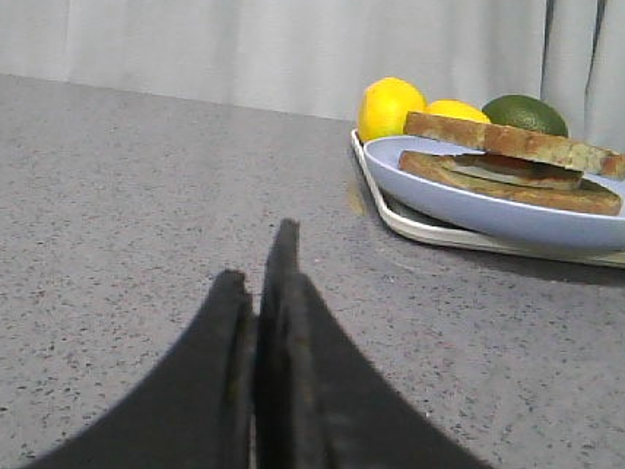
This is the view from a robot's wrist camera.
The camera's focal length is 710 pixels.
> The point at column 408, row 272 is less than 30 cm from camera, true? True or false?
false
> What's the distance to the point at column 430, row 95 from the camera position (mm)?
795 mm
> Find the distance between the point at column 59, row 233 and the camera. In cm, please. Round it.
41 cm
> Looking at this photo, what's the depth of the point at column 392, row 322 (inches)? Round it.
15 in
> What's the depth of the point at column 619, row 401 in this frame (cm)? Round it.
34 cm
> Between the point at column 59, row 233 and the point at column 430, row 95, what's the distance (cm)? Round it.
50 cm
